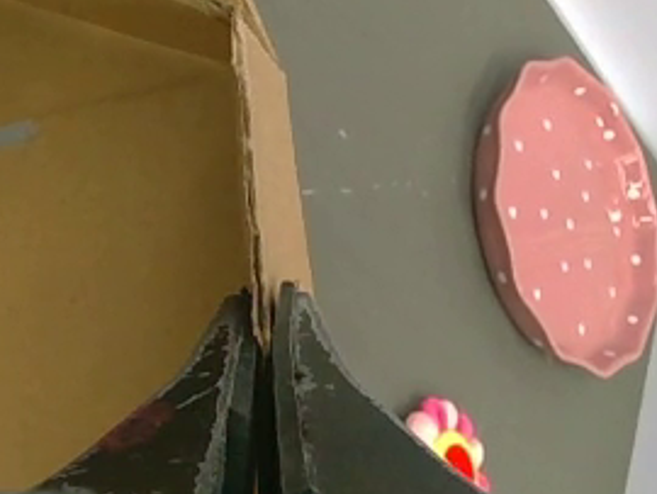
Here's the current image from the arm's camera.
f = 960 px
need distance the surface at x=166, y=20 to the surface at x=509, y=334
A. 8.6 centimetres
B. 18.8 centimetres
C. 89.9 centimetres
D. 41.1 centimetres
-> D
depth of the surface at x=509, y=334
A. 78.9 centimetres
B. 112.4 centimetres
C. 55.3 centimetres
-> C
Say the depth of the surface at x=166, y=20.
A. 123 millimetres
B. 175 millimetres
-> B
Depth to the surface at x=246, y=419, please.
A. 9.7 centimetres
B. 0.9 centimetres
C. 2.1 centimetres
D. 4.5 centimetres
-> A
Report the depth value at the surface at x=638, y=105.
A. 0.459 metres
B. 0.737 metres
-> B
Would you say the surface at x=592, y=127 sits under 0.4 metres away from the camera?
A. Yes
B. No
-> B
